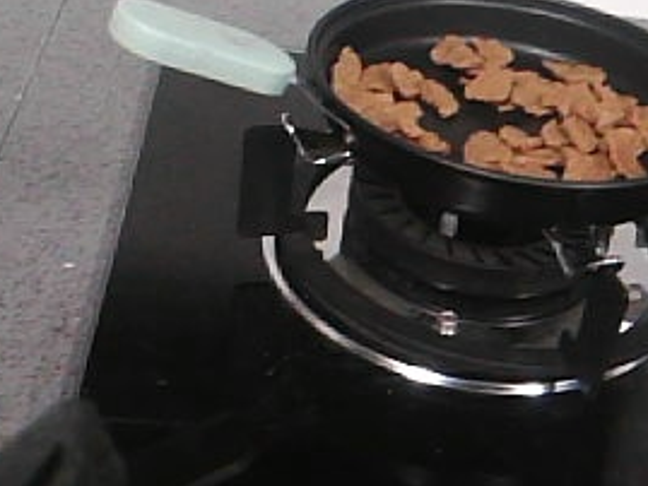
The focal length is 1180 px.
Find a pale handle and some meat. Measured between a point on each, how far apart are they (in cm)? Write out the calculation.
Pale handle: pixel (201, 46), depth ≈ 37.8 cm
Meat: pixel (507, 107), depth ≈ 47.8 cm
Difference in the image plane ≈ 10.8 cm
Depth difference = 47.8 - 37.8 = 10.0 cm
Straight-line distance = √(difference in the image plane² + depth difference²) = √(10.8² + 10.0²) = 14.7 cm
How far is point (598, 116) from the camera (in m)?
0.47
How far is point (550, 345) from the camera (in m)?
0.44
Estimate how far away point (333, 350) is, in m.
0.44
